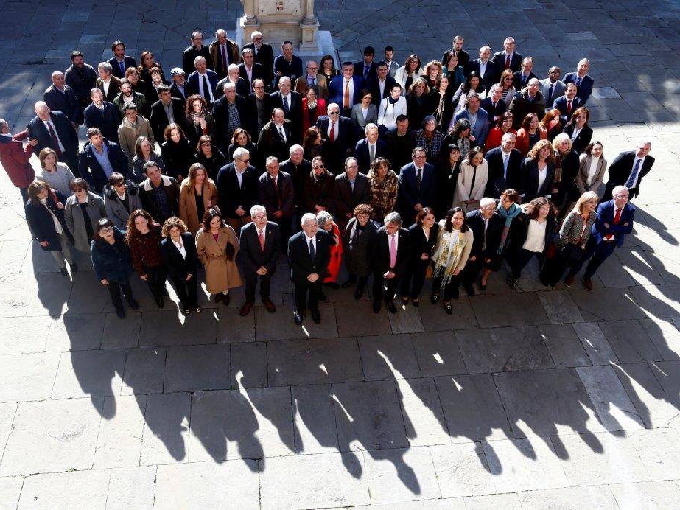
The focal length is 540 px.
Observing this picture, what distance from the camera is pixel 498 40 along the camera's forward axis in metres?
14.5

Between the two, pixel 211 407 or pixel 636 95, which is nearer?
pixel 211 407

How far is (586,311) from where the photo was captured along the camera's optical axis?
756 centimetres

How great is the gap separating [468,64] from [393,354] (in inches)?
247

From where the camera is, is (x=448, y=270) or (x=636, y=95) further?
(x=636, y=95)

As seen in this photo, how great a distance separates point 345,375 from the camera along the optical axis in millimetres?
6564

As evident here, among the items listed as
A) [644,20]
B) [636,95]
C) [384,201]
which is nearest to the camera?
[384,201]

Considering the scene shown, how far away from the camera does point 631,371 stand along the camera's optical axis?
680 cm

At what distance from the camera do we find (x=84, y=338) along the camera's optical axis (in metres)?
6.80

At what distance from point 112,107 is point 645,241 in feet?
28.4

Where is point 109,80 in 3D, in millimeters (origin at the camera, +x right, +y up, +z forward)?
(-3851, 2910, 8992)

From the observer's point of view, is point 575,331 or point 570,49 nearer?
point 575,331

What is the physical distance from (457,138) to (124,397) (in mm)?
5784

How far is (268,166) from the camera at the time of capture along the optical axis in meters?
7.01

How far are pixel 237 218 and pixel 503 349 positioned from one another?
4.00m

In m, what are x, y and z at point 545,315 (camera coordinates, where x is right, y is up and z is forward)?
(2.83, -0.84, 7.47)

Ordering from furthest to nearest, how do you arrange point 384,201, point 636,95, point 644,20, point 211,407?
point 644,20
point 636,95
point 384,201
point 211,407

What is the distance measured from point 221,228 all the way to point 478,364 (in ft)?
11.8

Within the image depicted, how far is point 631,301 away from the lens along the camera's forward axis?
7.71 m

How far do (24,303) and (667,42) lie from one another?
53.7 ft

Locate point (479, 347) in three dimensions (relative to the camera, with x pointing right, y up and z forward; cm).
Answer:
(179, -119, 699)

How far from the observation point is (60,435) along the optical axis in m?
5.82

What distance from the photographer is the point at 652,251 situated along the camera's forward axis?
8512 mm
